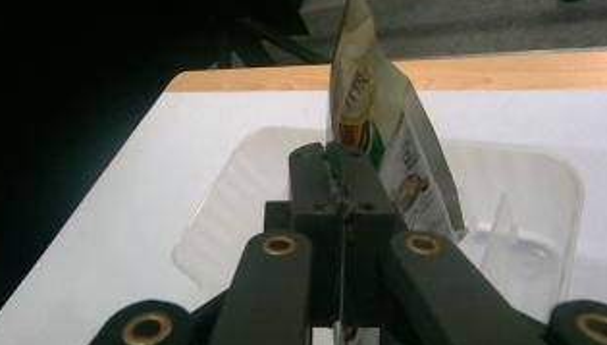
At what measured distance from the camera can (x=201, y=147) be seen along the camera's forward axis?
530 mm

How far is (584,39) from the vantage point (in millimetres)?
1166

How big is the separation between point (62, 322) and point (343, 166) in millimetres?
481

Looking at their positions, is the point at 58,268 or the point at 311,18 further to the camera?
the point at 311,18

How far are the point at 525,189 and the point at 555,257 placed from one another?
0.204 ft

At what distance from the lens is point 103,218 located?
0.537 metres

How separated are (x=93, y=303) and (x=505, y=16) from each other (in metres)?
1.415

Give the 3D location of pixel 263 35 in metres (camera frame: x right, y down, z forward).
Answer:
(-0.155, -0.524, 1.576)

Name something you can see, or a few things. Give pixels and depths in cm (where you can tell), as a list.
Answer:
- pouch (380, 149)
- tray (237, 187): 33.9 cm

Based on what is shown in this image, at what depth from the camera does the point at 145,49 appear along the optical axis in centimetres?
115.4

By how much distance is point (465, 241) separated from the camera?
0.969 feet

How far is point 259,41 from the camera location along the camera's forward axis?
5.356 feet

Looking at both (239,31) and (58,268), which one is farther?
(239,31)

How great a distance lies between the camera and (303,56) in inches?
62.33

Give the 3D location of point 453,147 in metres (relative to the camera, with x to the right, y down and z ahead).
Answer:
(0.087, -0.015, 0.245)

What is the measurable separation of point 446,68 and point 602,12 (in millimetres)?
1085

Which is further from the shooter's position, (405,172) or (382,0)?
(382,0)

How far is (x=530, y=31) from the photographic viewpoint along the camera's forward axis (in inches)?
49.89
